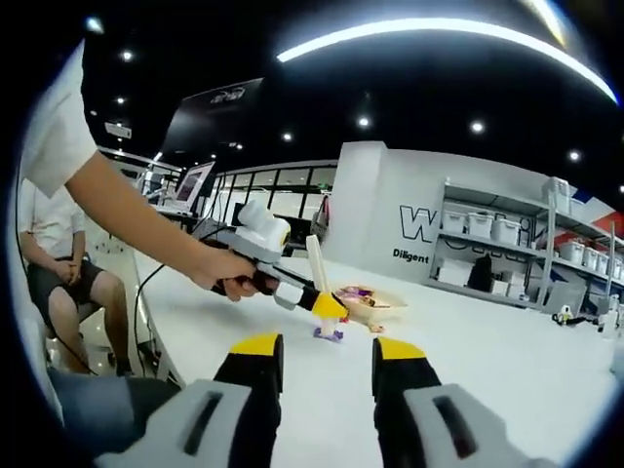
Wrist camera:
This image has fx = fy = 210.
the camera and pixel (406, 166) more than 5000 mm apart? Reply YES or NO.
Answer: NO
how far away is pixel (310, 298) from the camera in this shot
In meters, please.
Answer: Around 0.248 m.
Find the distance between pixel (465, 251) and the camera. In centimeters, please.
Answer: Approximately 221.5 cm.
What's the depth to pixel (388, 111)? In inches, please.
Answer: About 91.4 in from the camera.
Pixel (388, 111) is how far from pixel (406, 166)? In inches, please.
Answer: Close to 34.0 in.
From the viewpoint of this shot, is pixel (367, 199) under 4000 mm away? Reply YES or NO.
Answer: YES
